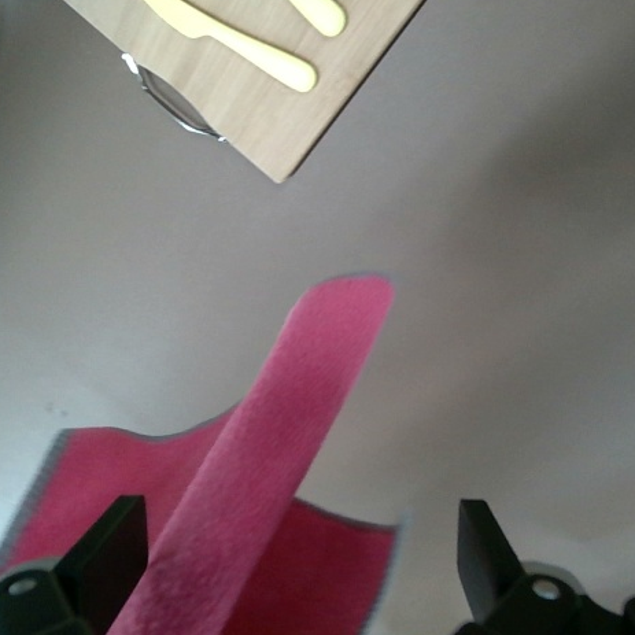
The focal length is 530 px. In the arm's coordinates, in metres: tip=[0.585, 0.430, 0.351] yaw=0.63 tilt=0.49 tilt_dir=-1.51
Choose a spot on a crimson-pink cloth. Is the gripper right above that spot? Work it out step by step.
Crimson-pink cloth: at (251, 564)
Where the gripper would land: (367, 360)
Gap right in the image: about -0.013 m
Gap up in the image: about -0.011 m
Image right, in the arm's axes = (cos(yaw), sin(yaw)) = (cos(0.63), sin(0.63)) = (0.808, 0.589)
Image up, in the arm's axes = (-sin(yaw), cos(yaw)) = (-0.589, 0.808)
Move = gap right * image right + gap up * image up = -0.013 * (0.808, 0.589) + (-0.011) * (-0.589, 0.808) = (-0.004, -0.017) m
New position = tip + move = (0.585, 0.430) + (-0.004, -0.017) = (0.581, 0.413) m
Length of the move = sqrt((-0.004)^2 + (-0.017)^2) = 0.017 m
Lined up (within 0.02 m)? 0.017 < 0.02, so yes
